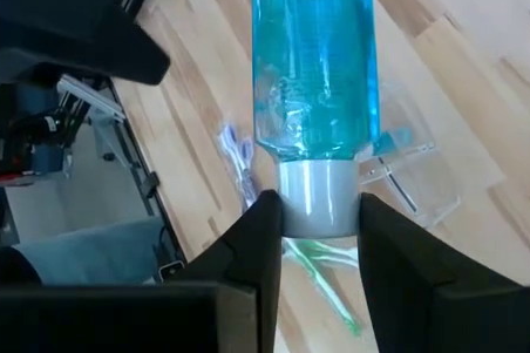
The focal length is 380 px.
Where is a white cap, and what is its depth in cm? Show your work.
Location: (318, 182)
Edges: (318, 160), (318, 237)
Apparent span = 237 - 160 = 77 px
Actual span ≈ 1.9 cm
Distance = focal length × actual span / apparent span = 380 × 1.9 / 77 = 9.4 cm
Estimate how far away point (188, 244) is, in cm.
62.9
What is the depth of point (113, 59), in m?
0.124
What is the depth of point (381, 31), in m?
0.377
